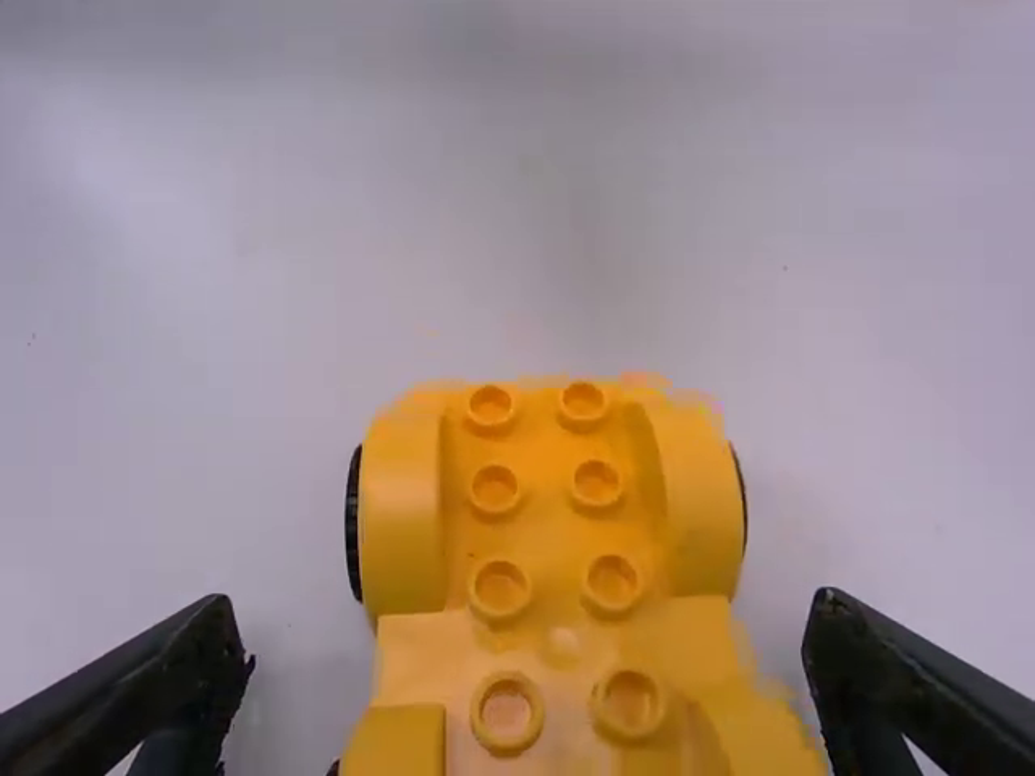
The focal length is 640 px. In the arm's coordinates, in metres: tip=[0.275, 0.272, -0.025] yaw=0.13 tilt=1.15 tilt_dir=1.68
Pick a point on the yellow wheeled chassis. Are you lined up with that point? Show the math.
Yellow wheeled chassis: at (547, 518)
Where the gripper would land if lowered straight down: (524, 627)
Offset right in the picture: about 0.003 m
Offset up in the picture: about 0.015 m
Picture right, in the arm's axes = (cos(yaw), sin(yaw)) = (cos(0.13), sin(0.13)) = (0.992, 0.130)
Picture up, in the arm's axes = (-sin(yaw), cos(yaw)) = (-0.130, 0.992)
Move = offset right * picture right + offset up * picture up = 0.003 * (0.992, 0.130) + 0.015 * (-0.130, 0.992) = (0.001, 0.015) m
Goal = tip + move = (0.275, 0.272) + (0.001, 0.015) = (0.276, 0.287) m
Distance to move = sqrt(0.001^2 + 0.015^2) = 0.015 m
Lined up (within 0.02 m)? 0.015 < 0.02, so yes
